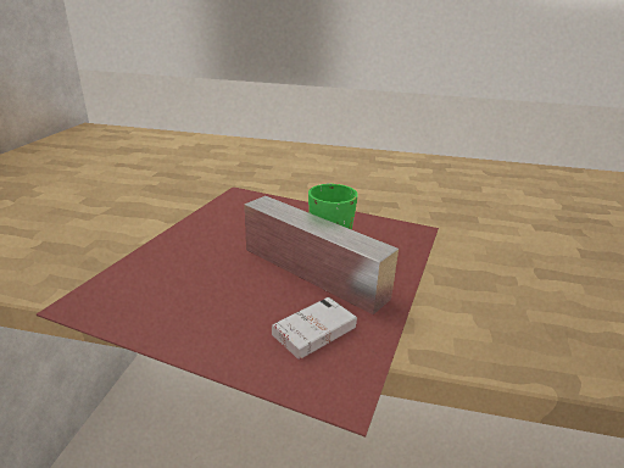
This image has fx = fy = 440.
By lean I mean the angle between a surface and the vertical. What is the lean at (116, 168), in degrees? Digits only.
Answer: 90
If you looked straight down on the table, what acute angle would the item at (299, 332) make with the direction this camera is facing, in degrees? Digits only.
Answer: 49
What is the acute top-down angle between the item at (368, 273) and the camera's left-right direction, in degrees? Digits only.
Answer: 40
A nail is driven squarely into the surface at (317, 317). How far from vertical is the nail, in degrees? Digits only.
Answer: 0
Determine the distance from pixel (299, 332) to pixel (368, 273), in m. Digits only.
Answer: 0.074
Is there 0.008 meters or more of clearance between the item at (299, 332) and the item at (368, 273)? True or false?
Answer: true
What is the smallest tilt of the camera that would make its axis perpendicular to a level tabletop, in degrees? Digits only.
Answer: 62
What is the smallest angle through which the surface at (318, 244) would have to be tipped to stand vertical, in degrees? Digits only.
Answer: 1
